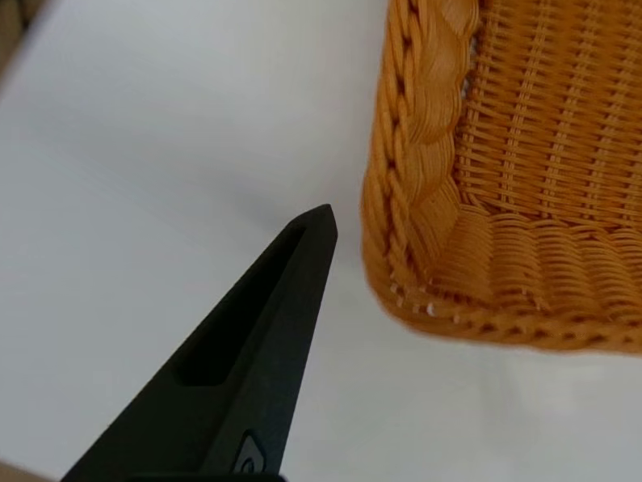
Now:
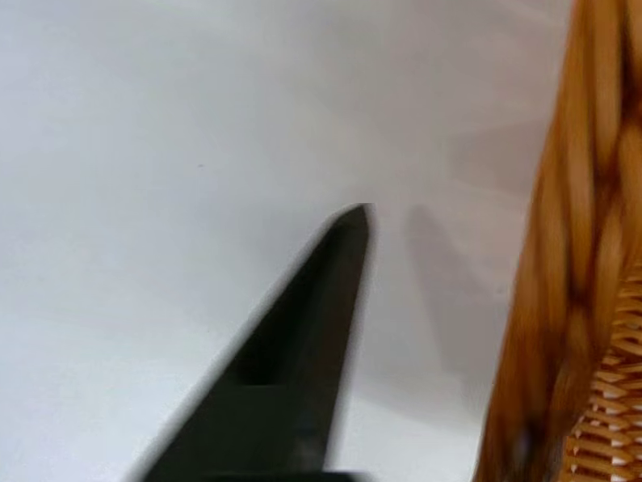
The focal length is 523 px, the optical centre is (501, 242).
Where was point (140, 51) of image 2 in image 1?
[201, 4]
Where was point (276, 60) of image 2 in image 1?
[278, 14]
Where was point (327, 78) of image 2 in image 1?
[306, 27]
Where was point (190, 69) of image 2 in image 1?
[228, 16]
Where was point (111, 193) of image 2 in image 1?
[165, 89]
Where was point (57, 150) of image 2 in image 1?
[139, 58]
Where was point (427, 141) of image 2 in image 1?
[364, 68]
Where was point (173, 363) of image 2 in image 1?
[177, 224]
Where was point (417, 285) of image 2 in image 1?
[355, 170]
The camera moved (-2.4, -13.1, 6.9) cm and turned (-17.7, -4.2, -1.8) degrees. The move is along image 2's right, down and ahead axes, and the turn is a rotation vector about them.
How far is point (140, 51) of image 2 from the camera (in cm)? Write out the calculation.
Same point in image 1: (201, 4)
Lens distortion: small
Corrected for the turn = (201, 4) rotated by (17.7, 4.2, 1.8) degrees = (202, -226)
Parallax in y = -226 - 51 = -277 px
Pixels from centre = -226 - 242 = -468 px
Depth = (focal length × move down - pixels from centre × move ahead) / parallax = (523 × (-13.1) - (-468) × 6.9) / (-277) = (-6851.3 - (-3229.2)) / (-277) = -3622.1 / (-277) = 13.1 cm
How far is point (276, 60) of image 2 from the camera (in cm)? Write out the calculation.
Same point in image 1: (278, 14)
Lens distortion: small
Corrected for the turn = (278, 14) rotated by (17.7, 4.2, 1.8) degrees = (291, -213)
Parallax in y = -213 - 60 = -273 px
Pixels from centre = -213 - 242 = -455 px
Depth = (focal length × move down - pixels from centre × move ahead) / parallax = (523 × (-13.1) - (-455) × 6.9) / (-273) = (-6851.3 - (-3139.5)) / (-273) = -3711.8 / (-273) = 13.6 cm
